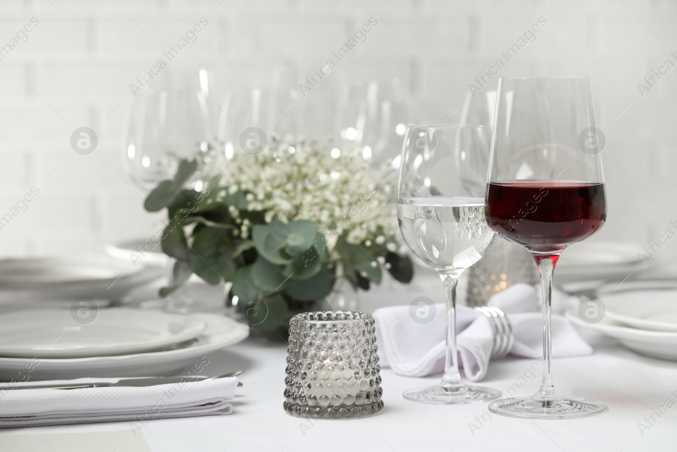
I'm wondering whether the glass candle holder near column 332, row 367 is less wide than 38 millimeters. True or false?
false

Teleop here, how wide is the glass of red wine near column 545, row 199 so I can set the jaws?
about 82 millimeters

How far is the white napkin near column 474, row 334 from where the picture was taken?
about 842 millimeters

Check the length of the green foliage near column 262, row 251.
about 250 millimeters

